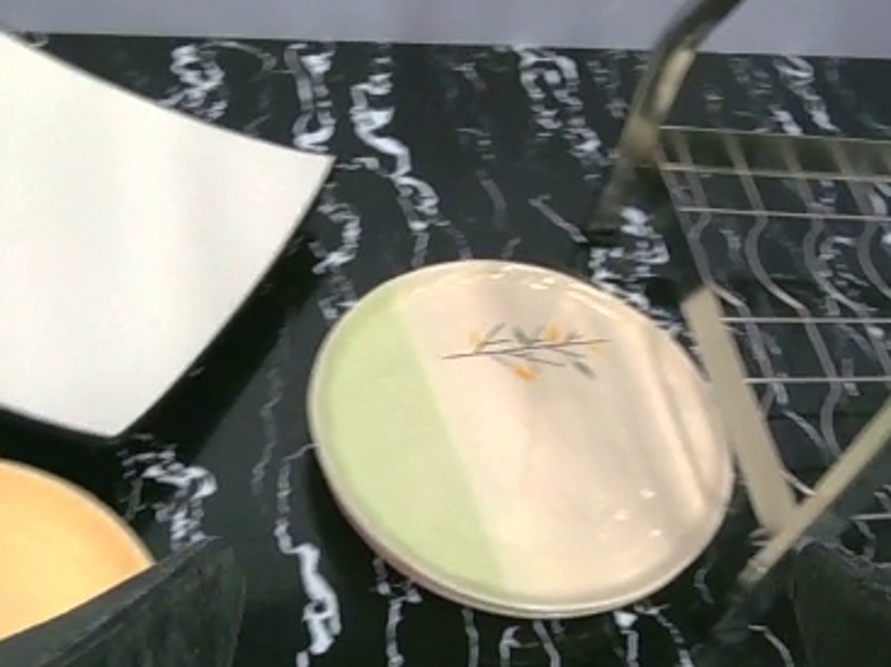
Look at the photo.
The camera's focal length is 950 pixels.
The forward offset of the cream plate at (520, 440) from the gripper's fingertips along the gripper's axis is 23.4 cm.
The side-to-side move that centers the gripper on the cream plate at (520, 440) is 0.8 cm to the left.
